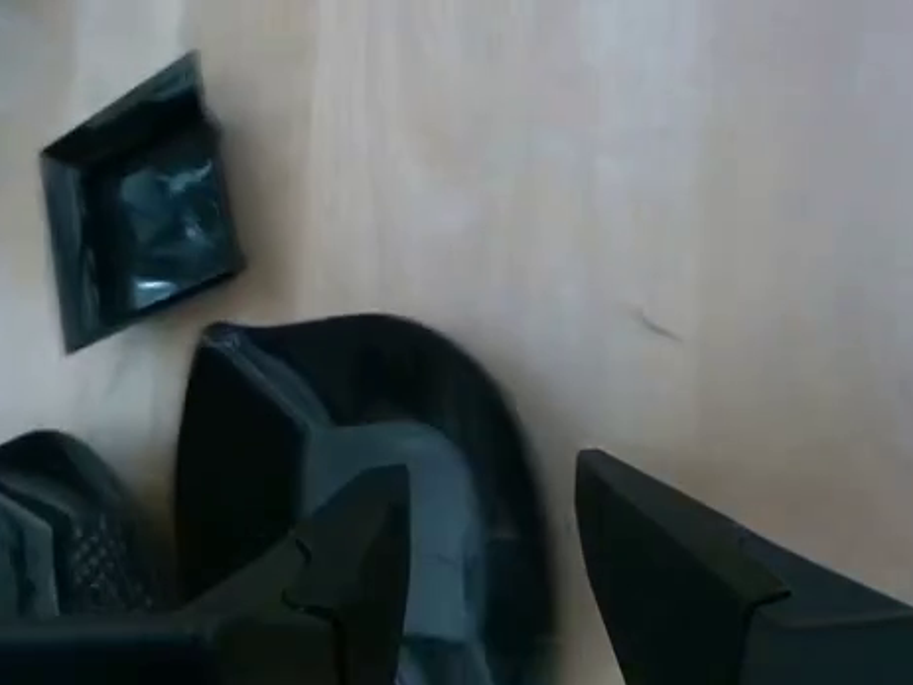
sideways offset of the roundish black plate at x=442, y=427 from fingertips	Left 0.7 cm
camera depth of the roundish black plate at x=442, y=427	13.3 cm
